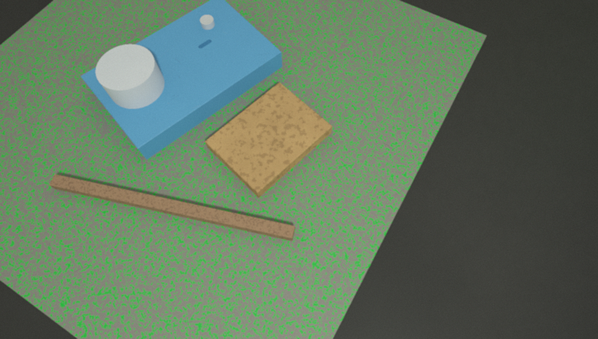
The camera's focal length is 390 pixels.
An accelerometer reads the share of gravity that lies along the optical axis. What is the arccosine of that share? ~25°
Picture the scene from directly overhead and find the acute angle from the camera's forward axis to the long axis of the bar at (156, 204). ~77°
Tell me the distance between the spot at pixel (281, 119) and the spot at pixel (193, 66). ~10.3 centimeters
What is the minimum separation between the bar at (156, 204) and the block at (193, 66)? ~3.5 centimeters
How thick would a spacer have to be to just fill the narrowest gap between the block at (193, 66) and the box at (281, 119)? ~2.1 centimeters
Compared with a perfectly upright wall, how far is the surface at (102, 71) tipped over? ~90°
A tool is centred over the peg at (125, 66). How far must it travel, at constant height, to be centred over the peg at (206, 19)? ~9.8 centimeters
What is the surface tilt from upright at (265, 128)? ~90°
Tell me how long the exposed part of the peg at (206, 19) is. ~0.7 centimeters
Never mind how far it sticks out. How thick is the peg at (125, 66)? ~5.1 centimeters
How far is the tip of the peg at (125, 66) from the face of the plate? ~2.8 centimeters
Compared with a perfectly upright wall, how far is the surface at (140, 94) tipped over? ~0°
